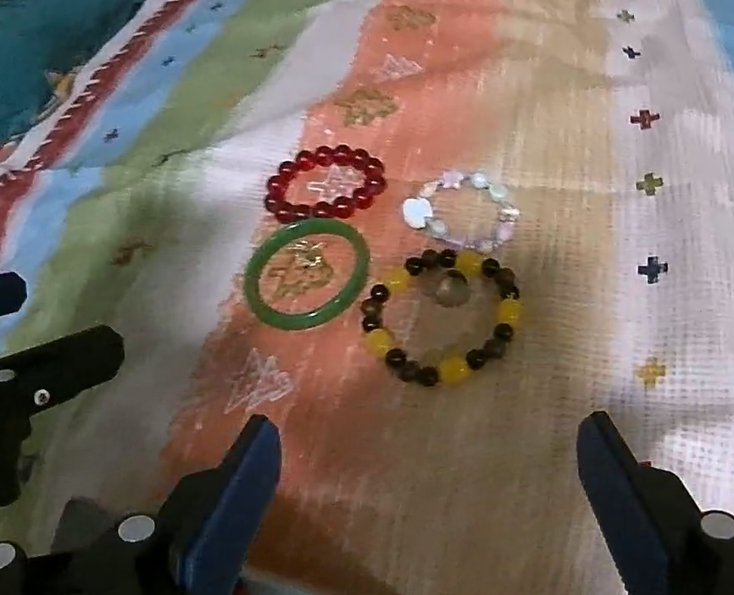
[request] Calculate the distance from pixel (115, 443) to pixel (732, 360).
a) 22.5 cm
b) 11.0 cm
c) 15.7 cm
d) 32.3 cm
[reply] d)
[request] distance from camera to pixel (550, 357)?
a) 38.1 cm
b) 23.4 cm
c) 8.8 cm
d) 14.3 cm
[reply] b)
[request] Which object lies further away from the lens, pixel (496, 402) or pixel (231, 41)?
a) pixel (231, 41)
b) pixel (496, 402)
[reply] a)
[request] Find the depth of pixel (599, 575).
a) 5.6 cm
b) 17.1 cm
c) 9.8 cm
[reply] b)
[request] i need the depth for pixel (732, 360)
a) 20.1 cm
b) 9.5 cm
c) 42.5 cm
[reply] a)
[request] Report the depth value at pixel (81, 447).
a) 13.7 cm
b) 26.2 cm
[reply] b)
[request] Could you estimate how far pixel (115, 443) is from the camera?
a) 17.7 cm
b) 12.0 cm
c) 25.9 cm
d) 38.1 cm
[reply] c)
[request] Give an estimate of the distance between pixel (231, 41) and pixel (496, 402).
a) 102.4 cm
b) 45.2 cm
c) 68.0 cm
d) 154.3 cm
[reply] b)
